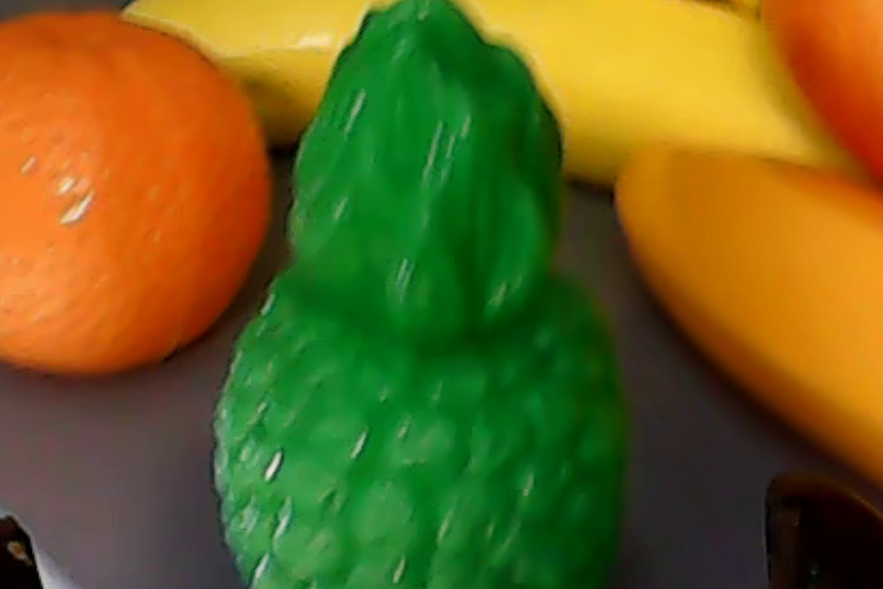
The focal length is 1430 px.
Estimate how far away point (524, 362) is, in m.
0.12
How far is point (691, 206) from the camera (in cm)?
19.2
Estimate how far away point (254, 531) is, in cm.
13.1
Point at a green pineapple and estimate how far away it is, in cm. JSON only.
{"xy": [423, 429], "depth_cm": 12.0}
